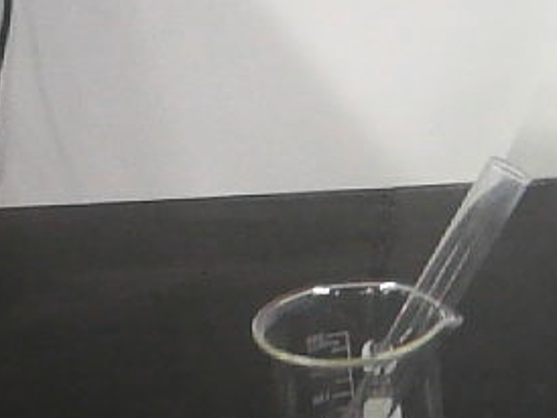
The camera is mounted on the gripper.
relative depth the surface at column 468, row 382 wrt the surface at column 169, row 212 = -35 centimetres.
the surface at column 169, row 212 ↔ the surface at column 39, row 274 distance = 15 centimetres.
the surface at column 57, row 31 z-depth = 89 centimetres.
